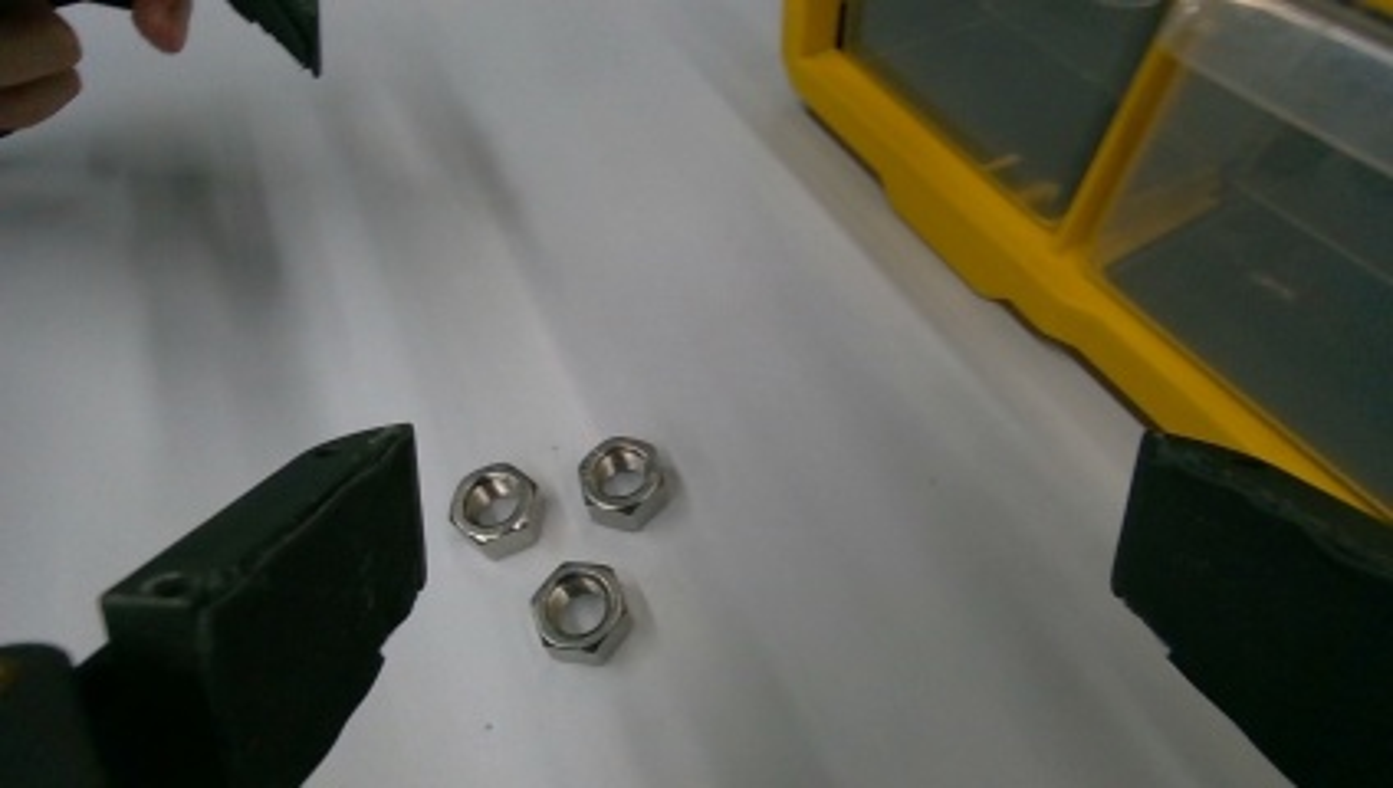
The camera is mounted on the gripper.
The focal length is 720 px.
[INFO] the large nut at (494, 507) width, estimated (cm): 2.4
